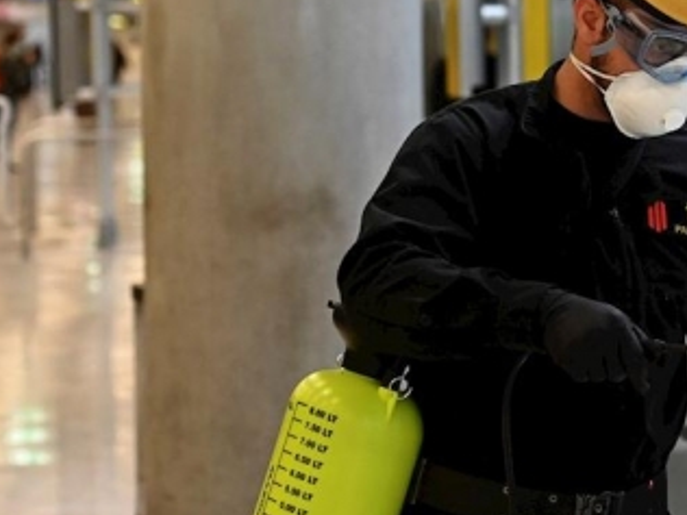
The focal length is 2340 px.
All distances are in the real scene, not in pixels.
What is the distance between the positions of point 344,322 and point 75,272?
45.3 ft

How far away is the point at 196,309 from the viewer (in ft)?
22.1

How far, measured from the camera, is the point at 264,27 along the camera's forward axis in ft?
21.6

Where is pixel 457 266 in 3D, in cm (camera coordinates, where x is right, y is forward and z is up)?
(15, 307, -1)

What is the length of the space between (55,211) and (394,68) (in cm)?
1676

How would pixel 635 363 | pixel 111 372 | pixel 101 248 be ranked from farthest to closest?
pixel 101 248 > pixel 111 372 > pixel 635 363

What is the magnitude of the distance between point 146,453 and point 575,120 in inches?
156

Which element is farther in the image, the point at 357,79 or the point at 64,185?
the point at 64,185

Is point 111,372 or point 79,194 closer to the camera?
point 111,372

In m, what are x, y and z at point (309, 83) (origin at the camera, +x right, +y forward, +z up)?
(-0.09, 6.60, 0.49)

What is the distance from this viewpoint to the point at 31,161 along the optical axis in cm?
1837

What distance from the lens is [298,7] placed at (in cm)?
659

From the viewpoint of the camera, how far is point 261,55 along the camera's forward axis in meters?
6.60

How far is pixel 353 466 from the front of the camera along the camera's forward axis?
309 cm

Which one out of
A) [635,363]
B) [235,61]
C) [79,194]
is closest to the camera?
[635,363]

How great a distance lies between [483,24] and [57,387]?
3684 mm

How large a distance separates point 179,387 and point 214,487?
12.0 inches

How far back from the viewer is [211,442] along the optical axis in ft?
22.2

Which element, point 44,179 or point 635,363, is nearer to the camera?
point 635,363

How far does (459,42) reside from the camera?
8.25m

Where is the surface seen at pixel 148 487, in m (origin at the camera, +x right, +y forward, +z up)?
(-0.57, 6.96, -0.68)

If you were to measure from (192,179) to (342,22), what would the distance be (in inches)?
24.4

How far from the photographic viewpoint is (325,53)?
6.62 m
